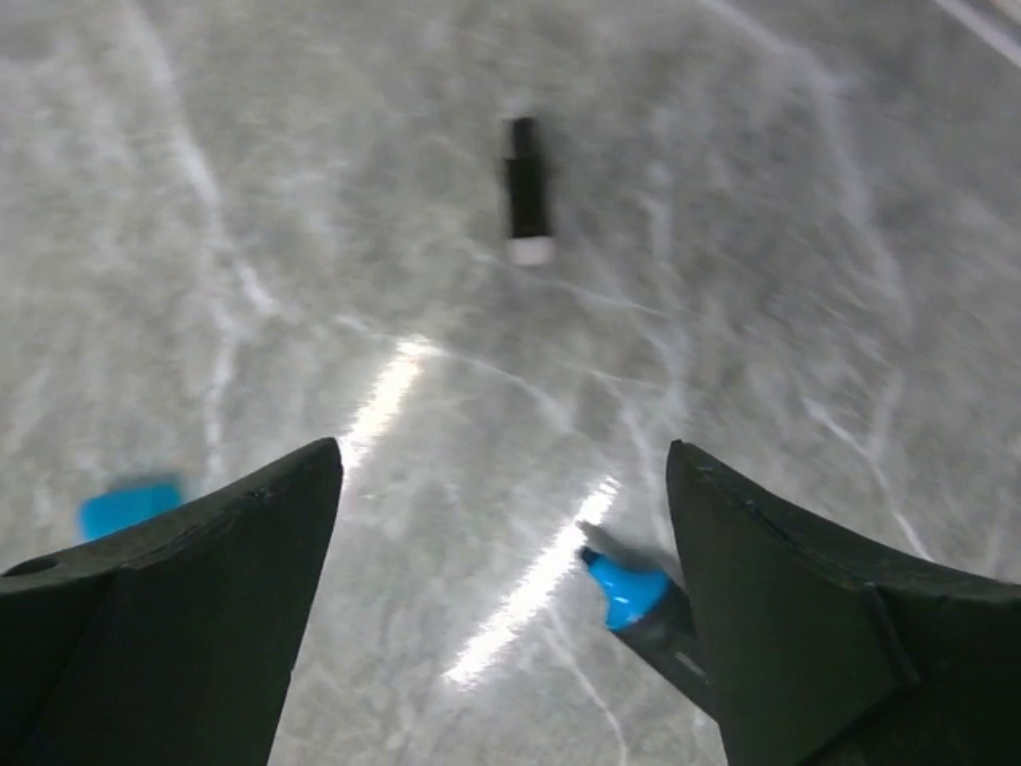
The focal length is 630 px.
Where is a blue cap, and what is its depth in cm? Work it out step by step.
Pixel: (122, 509)
Edge pixels: (80, 523), (177, 488)
Size in pixels = √((177 − 80)² + (523 − 488)²) = 103 px
Physical size ≈ 3.4 cm
Distance from the camera = focal length × physical size ÷ size in pixels = 630 × 3.4 ÷ 103 = 20.8 cm
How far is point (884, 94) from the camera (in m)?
0.17
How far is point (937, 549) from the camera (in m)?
0.20
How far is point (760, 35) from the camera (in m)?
0.17
